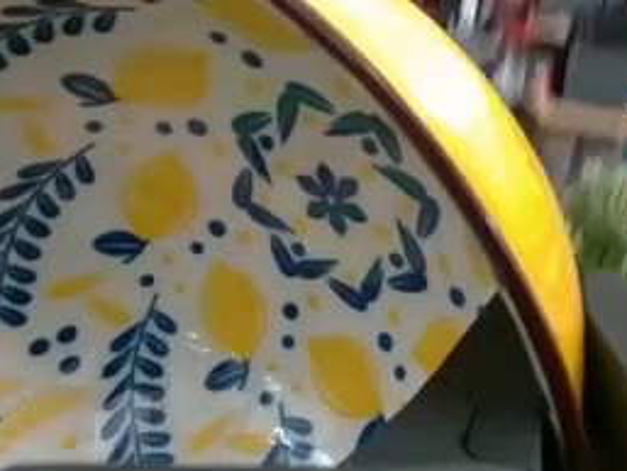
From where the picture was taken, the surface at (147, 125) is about 16.0 centimeters away.
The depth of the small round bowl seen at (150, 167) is 16.5 centimeters.
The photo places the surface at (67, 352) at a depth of 17.3 centimeters.
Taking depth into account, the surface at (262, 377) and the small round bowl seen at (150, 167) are 4.8 centimeters apart.
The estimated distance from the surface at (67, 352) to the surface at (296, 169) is 6.2 centimeters.
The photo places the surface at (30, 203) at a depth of 16.8 centimeters.
